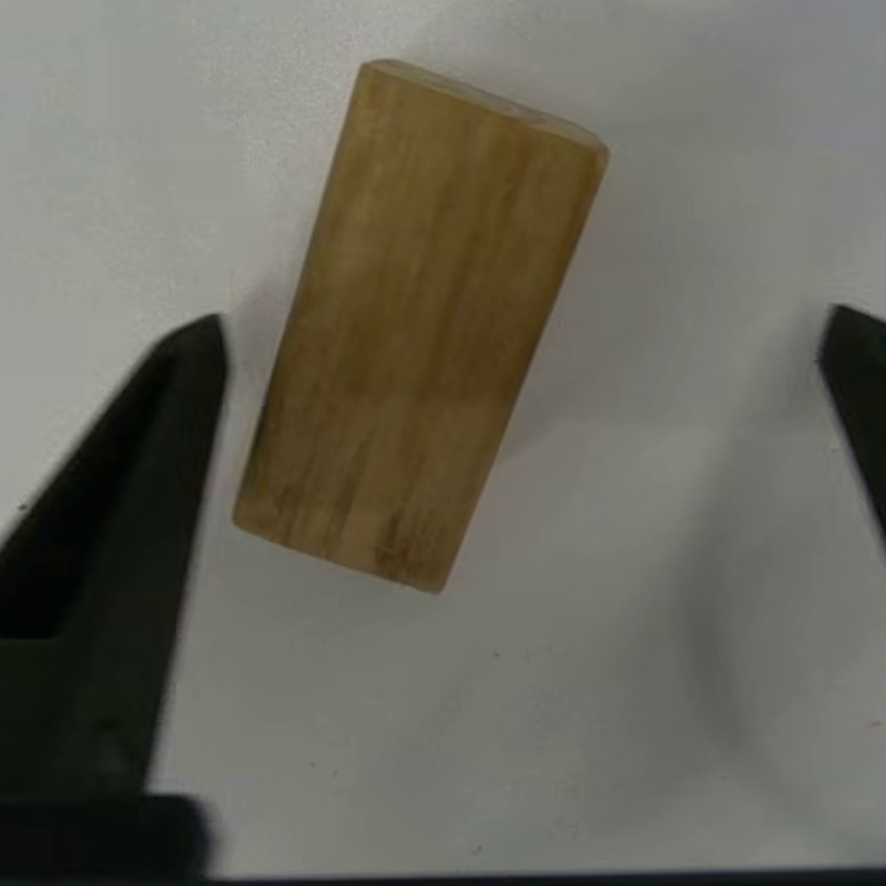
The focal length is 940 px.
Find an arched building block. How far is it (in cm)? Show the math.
Pixel: (418, 330)
Edge pixels: (327, 560), (490, 95)
Size in the image = √((490 − 327)² + (560 − 95)²) = 493 px
True size ≈ 6.0 cm
Depth = focal length × true size / size in the image = 940 × 6.0 / 493 = 11.4 cm
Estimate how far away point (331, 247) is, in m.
0.105
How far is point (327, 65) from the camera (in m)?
0.128
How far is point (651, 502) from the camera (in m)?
0.147
